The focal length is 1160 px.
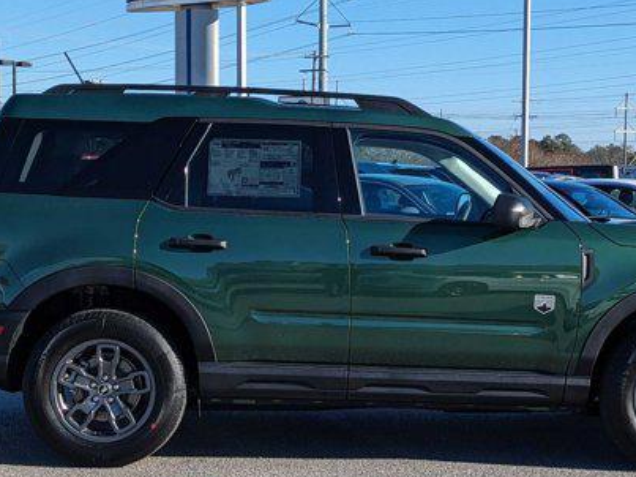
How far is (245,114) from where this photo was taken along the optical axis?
20.3 feet

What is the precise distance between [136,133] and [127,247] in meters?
0.63

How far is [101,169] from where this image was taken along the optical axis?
620 centimetres

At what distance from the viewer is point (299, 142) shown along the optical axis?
6158 mm

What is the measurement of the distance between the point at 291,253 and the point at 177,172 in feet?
2.50

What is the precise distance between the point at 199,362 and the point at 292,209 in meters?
0.93

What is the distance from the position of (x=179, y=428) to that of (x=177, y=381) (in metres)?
1.09

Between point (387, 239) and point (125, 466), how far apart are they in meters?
1.82

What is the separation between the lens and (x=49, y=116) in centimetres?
626

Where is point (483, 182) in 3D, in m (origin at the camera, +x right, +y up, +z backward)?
(0.88, 0.30, -6.14)

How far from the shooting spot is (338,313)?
5934 millimetres

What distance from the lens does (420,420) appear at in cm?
729

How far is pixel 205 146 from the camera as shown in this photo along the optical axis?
244 inches

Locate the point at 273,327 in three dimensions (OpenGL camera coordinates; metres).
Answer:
(-0.23, -0.46, -5.96)

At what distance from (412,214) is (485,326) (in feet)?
2.31

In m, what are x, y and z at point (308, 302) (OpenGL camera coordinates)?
(-0.05, -0.33, -5.94)

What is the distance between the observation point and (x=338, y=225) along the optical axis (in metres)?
6.00

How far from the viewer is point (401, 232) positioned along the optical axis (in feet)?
19.5
